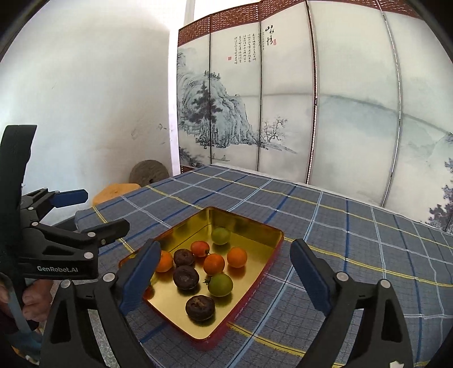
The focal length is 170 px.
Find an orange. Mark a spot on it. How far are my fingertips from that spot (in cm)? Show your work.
Where the fingertips would meet: pixel (227, 240), depth: about 12.9 cm
Orange: pixel (236, 257), depth: about 27.0 cm
Ahead = object depth - fingertip depth = 27.0 - 12.9 = 14.1 cm
Right of the fingertips: about 1.7 cm
Down from the fingertips: about 6.9 cm
Distance = sqrt(ahead^2 + right^2 + down^2) = sqrt(14.1^2 + 1.7^2 + 6.9^2) = 15.8 cm
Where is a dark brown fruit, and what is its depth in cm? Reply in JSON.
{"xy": [200, 307], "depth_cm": 18.3}
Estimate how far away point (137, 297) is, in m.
0.069
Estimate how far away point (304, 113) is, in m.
0.844
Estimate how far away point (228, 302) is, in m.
0.218
